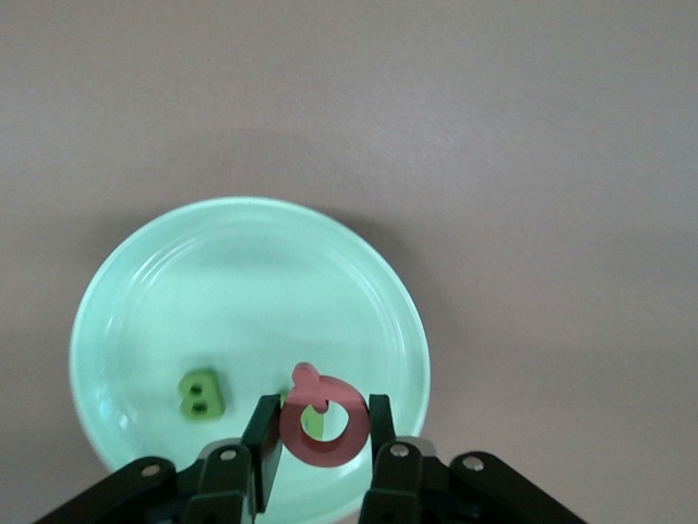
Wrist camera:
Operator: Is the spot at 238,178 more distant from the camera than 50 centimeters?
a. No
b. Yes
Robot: a
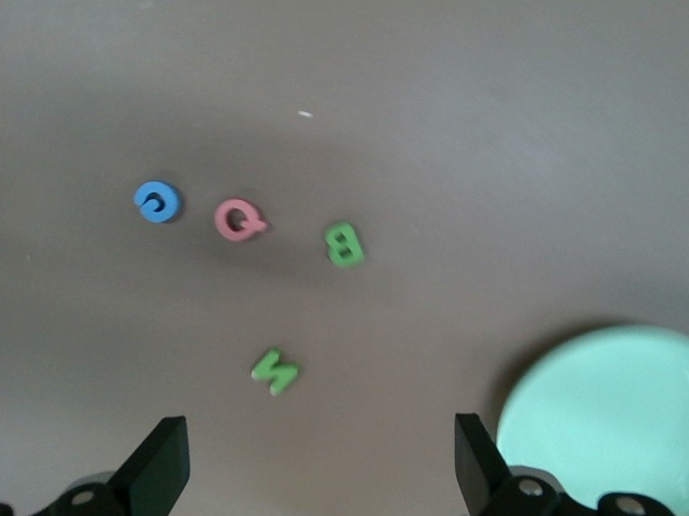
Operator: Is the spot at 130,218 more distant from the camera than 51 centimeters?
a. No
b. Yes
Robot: a
